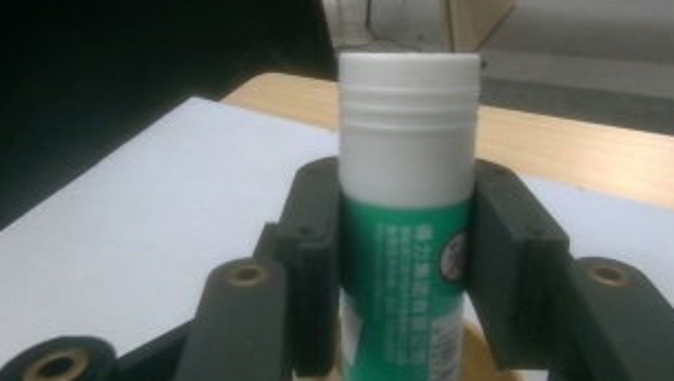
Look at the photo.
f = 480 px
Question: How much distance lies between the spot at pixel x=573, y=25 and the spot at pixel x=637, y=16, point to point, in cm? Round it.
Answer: 23 centimetres.

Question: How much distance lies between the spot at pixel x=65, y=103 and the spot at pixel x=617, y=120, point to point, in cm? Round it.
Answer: 142 centimetres.

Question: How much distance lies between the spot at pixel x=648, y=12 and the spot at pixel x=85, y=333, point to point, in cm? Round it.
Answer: 213 centimetres.

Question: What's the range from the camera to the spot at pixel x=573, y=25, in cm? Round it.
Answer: 181 centimetres.

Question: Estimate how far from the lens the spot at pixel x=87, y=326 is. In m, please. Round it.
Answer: 0.31 metres.

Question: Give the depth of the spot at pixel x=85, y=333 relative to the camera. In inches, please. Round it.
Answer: 12 inches.

